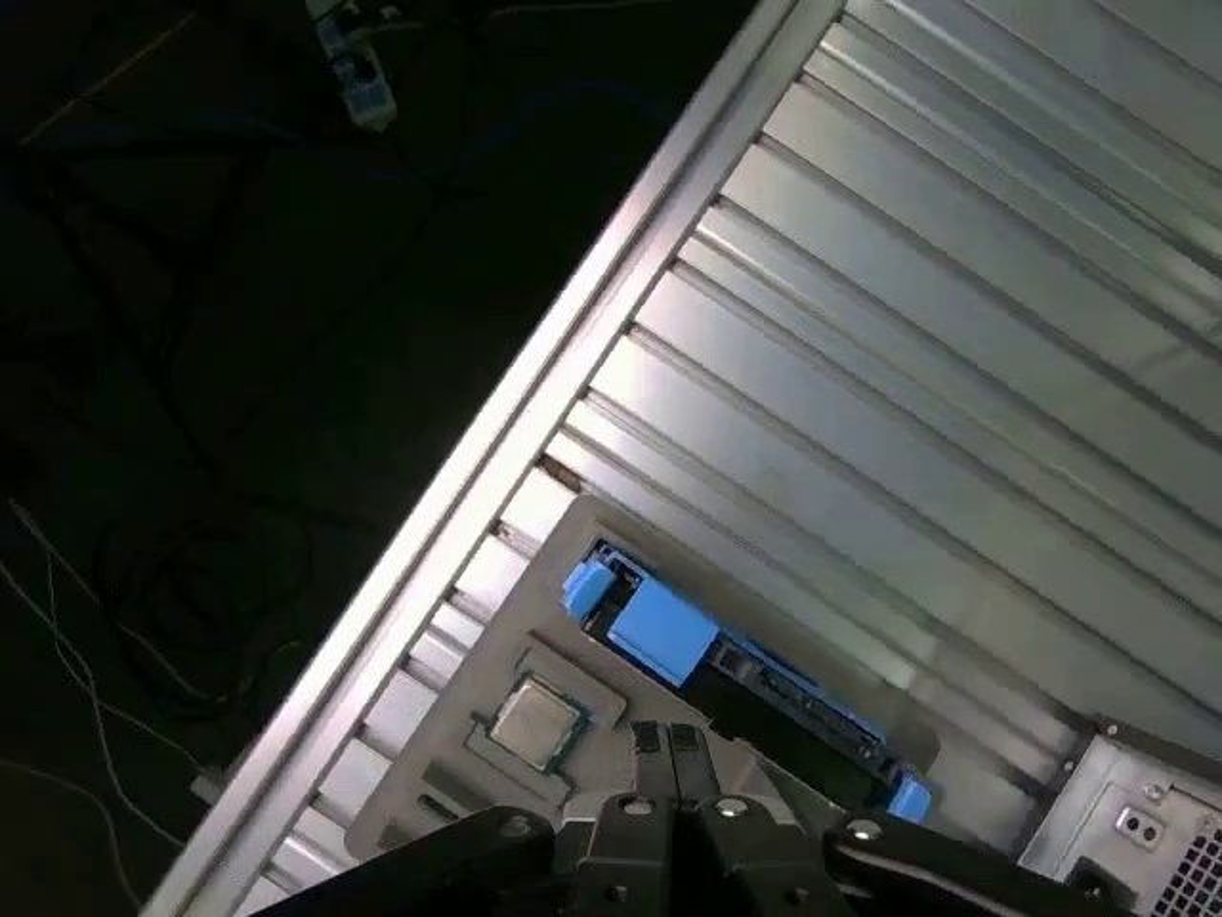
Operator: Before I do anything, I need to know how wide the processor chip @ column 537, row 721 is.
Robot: ~3.4 centimetres
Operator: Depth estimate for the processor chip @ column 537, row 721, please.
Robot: ~35.0 centimetres
